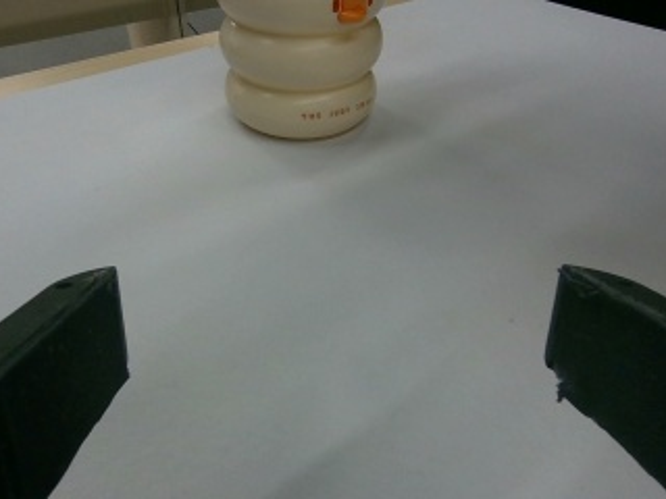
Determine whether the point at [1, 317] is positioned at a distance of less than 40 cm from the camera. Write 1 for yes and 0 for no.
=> 1
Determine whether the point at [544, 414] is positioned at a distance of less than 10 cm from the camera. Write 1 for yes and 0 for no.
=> 0
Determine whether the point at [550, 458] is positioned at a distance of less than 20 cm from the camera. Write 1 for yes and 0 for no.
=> 1
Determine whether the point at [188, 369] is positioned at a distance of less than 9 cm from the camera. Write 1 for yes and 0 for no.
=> 0
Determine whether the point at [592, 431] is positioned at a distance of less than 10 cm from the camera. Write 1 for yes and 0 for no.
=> 0
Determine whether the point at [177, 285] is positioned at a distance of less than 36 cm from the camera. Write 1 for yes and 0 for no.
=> 1
